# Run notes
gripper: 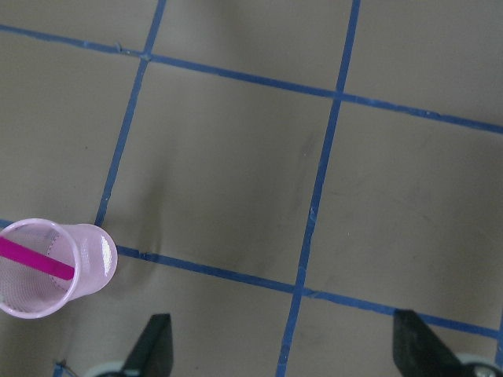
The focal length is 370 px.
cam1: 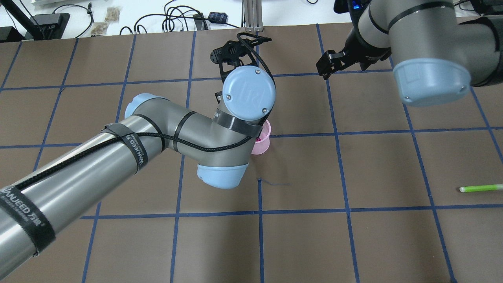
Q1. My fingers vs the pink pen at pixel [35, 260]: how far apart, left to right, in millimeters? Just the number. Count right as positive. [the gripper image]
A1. -220

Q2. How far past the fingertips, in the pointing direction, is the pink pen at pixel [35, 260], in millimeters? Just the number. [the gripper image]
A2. 186

